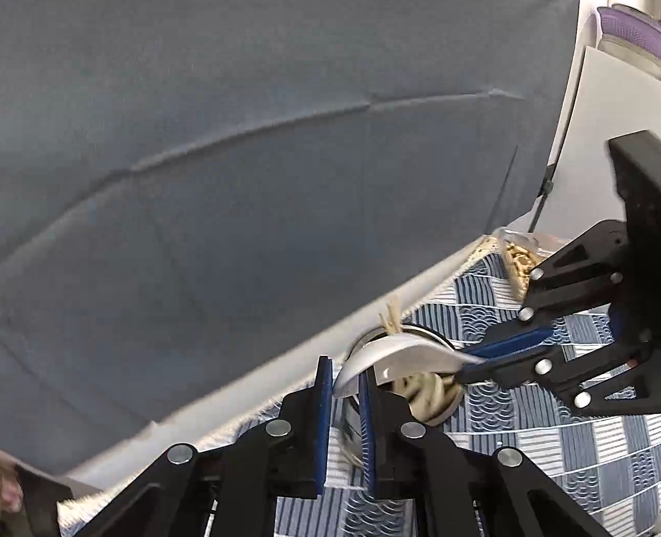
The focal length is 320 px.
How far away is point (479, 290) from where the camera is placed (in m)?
0.514

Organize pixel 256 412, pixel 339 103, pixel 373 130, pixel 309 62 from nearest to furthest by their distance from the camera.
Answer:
1. pixel 309 62
2. pixel 339 103
3. pixel 373 130
4. pixel 256 412

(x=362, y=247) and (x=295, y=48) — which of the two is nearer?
(x=295, y=48)

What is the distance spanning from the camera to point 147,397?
12.70 inches

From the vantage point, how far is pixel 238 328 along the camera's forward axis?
34.9cm

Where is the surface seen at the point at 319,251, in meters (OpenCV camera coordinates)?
(-0.012, -0.019, 0.355)

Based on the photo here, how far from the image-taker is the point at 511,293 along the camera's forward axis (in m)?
0.507

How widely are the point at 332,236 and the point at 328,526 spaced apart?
0.328 meters

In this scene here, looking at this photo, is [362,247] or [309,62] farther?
[362,247]

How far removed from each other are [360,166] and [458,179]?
0.199 m

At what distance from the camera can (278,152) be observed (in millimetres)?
249

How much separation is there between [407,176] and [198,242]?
0.811 feet

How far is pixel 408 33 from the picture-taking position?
0.233m

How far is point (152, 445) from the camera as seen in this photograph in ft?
1.059

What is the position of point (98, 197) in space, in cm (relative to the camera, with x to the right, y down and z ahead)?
(-16.6, -5.4, 18.0)

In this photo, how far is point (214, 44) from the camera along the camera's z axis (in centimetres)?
16.4

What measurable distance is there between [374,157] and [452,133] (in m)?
0.130

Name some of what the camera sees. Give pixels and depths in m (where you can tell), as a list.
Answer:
- dark metal utensil cup [426, 406]
- grey backdrop [241, 160]: 0.233 m
- white ceramic spoon [398, 358]
- clear snack pack [517, 259]
